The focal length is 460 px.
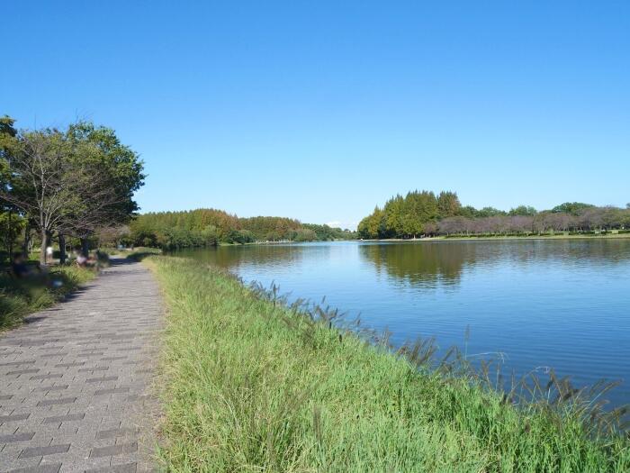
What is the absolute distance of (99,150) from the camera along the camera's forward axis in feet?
78.7

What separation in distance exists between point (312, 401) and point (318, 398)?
0.25m

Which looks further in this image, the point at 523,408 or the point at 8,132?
the point at 8,132

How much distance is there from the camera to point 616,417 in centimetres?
350

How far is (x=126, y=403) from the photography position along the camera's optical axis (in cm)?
403

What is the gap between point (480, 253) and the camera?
42.1 meters

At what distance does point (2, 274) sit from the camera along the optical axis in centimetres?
1191

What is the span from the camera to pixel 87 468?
9.46ft

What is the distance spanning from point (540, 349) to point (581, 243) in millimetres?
53648

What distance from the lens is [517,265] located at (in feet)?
92.0

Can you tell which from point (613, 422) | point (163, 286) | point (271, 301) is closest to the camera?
point (613, 422)

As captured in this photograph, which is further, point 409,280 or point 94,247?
point 94,247

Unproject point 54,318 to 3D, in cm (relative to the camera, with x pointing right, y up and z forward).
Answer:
(-496, -156, 872)

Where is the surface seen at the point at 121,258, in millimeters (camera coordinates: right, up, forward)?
(-16393, -1826, 38750)

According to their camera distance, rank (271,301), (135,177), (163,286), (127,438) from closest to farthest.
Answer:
(127,438) < (271,301) < (163,286) < (135,177)

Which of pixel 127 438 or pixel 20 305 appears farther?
pixel 20 305

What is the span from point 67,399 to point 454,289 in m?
15.7

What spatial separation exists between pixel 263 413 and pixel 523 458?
1.86 metres

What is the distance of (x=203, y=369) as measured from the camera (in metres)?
4.18

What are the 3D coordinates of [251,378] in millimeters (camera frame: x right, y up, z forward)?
(-565, -1267, 4086)

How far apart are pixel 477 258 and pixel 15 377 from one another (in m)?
34.7

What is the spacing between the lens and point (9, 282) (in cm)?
1049

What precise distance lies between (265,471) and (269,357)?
7.92 ft
